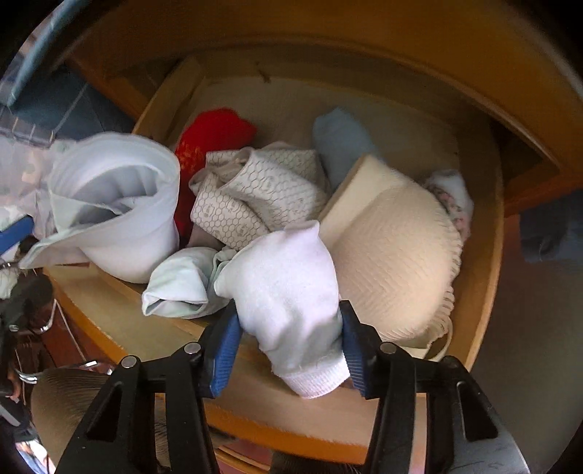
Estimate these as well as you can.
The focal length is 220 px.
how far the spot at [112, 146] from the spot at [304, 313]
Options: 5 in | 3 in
5 in
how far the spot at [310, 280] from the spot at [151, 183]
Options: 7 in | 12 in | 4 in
4 in
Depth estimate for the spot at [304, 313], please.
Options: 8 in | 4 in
4 in
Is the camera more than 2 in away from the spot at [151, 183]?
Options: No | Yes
Yes
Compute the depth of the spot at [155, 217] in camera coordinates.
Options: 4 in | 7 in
4 in
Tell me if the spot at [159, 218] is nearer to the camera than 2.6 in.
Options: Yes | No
No
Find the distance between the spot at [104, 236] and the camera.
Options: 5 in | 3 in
3 in
